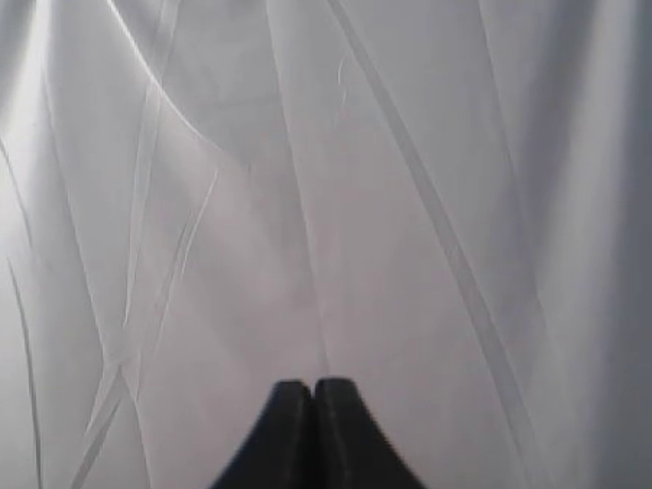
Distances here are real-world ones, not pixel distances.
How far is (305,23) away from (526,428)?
57.2cm

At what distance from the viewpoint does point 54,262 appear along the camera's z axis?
93.0cm

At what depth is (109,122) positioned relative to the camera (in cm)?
92.2

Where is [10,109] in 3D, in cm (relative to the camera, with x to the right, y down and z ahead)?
(-41.4, -17.8, 93.4)

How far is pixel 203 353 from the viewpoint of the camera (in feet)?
2.988

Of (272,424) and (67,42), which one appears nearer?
(272,424)

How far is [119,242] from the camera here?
92.1cm

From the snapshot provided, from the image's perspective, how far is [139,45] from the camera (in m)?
0.917

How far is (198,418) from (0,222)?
1.206ft

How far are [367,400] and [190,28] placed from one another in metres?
0.524

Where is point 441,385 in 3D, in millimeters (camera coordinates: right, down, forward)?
(143, 175, 888)

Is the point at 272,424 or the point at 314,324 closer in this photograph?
the point at 272,424

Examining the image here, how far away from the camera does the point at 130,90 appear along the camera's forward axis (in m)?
0.920

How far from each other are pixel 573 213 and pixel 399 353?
272mm

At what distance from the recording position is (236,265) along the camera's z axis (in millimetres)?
908

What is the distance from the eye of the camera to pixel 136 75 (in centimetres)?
91.8

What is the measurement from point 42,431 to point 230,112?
19.01 inches

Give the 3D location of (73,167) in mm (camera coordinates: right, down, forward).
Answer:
(-330, -101, 927)

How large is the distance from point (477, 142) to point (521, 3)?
17.6cm

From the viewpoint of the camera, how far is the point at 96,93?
3.029 feet

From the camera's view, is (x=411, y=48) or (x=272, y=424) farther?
(x=411, y=48)
